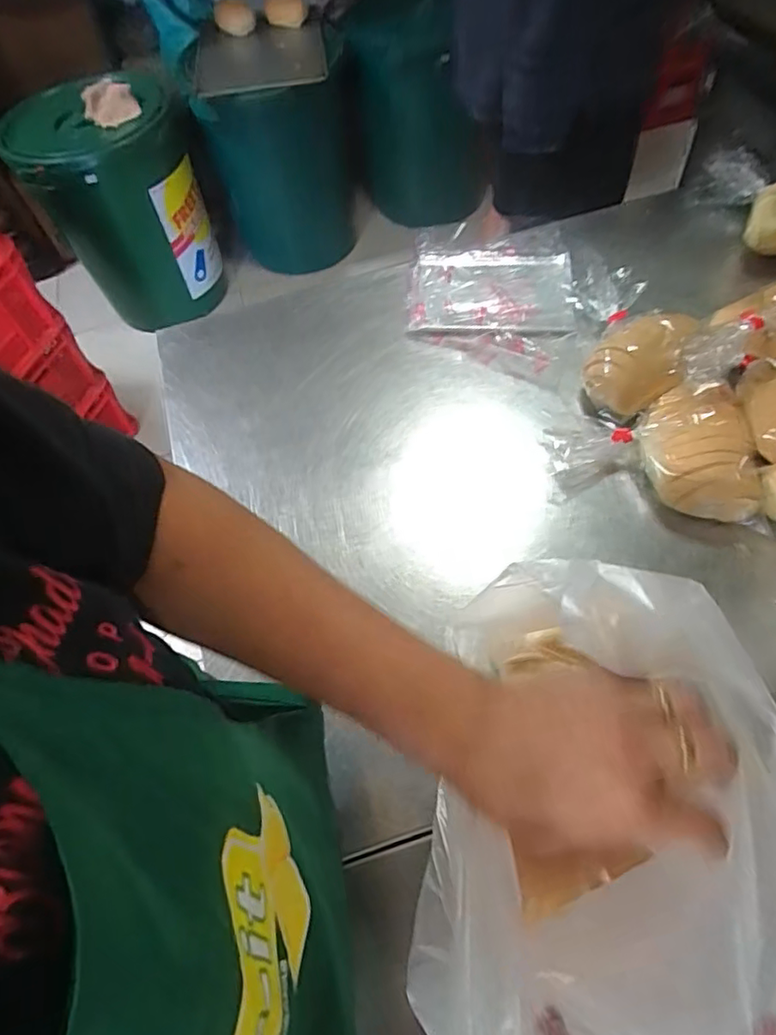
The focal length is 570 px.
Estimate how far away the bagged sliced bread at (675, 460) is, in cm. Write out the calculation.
Edges: (550, 464), (775, 466)
Actual size ~ 20.5 cm
Size in the image = sqrt((775 - 550)**2 + (466 - 464)**2) = 225 px
Distance from the camera = focal length * actual size / size in the image = 570 * 20.5 / 225 = 51.9 cm
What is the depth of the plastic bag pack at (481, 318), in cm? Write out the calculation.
Edges: (406, 307), (575, 307)
Actual size ~ 19.9 cm
Size in the image = 575 - 406 = 169 px
Distance from the camera = focal length * actual size / size in the image = 570 * 19.9 / 169 = 67.1 cm
